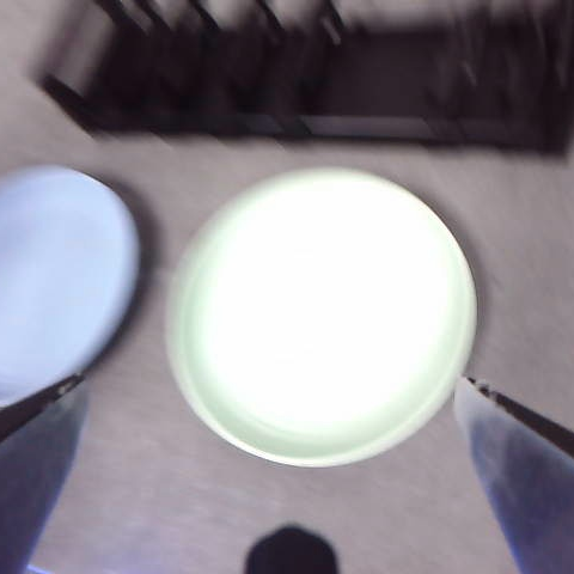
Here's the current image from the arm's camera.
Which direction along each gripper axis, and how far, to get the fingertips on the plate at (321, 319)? Shift 26 mm right, 85 mm down and 225 mm forward.
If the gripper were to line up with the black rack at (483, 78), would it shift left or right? Confirmed: right.
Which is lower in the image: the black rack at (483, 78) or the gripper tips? In the image, the gripper tips appear lower than the black rack at (483, 78).
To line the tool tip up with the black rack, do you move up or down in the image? Looks like up.
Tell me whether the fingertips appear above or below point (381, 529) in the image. In the image, the fingertips are above point (381, 529).
